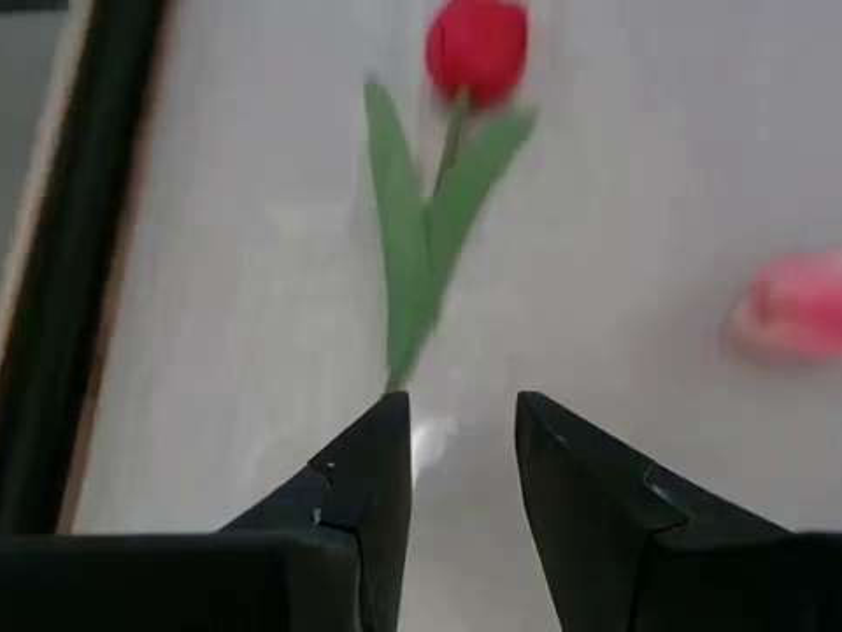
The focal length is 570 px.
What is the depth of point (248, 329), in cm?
20.1
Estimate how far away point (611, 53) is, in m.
0.21
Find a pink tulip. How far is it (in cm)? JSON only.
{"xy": [839, 304], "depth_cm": 14.6}
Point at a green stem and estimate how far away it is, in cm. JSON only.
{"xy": [462, 106], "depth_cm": 20.0}
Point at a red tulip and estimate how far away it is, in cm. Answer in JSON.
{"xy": [478, 37], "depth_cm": 19.2}
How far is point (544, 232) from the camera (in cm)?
19.4
